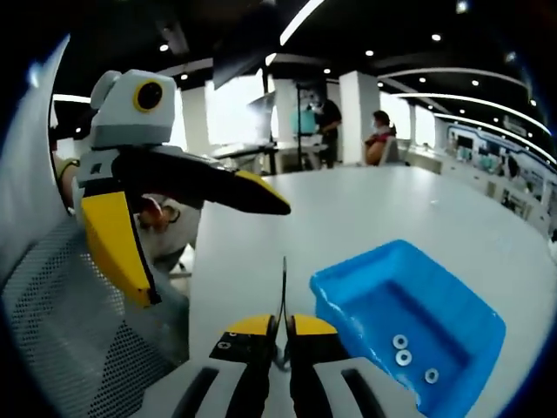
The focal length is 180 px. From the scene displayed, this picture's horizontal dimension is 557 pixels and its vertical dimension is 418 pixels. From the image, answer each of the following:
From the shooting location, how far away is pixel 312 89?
1459mm

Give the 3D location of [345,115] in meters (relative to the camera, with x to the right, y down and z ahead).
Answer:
(1.420, -2.355, 3.325)

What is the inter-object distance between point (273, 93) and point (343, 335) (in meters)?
0.792

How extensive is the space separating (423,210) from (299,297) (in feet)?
1.265

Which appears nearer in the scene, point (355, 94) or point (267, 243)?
point (267, 243)

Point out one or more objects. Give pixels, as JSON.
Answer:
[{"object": "container", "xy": [439, 292]}, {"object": "tweezers", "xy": [285, 279]}]

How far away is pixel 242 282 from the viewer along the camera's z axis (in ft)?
0.700

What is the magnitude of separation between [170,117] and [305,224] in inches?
10.67

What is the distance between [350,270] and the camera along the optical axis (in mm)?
153

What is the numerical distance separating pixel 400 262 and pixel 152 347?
272 mm

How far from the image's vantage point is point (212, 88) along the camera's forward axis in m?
3.027

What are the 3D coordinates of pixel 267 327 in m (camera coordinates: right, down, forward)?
(-0.006, 0.052, 0.082)

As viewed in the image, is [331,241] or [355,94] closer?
[331,241]

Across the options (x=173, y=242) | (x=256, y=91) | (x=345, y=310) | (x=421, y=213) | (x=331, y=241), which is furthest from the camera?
(x=256, y=91)

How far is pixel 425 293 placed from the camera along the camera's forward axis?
0.448 ft

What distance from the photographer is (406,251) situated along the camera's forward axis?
16.3cm

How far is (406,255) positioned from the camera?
163mm

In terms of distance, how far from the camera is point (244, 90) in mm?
3182
